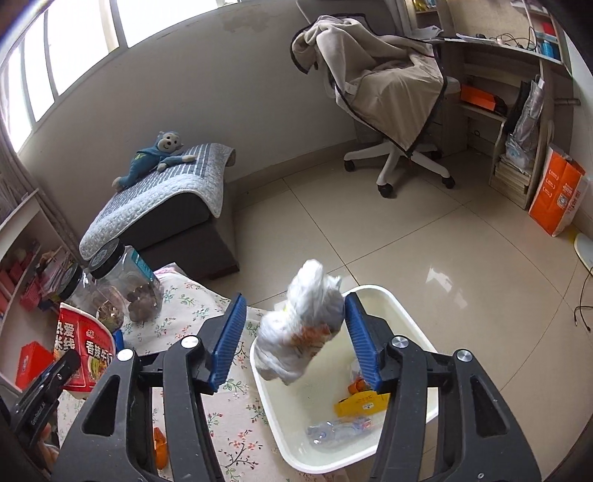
Q: Tell me how far it is between the crumpled white wad located at [300, 330] and the spot at pixel [453, 114]. Give it in cm. No need to be exact. Don't use digits.
A: one hundred forty-four centimetres
Q: camera distance: the white bin located at [393, 300] less than the spot at pixel [264, 298]?
A: yes
Q: the depth at the crumpled white wad located at [300, 330]? Give it in cm. No need to be exact. Don't use digits.
A: ten centimetres
Q: How far away from the viewer does the spot at pixel [174, 105] sit? Give it in cm. No need to be exact. Don't use digits.
A: eighty-six centimetres
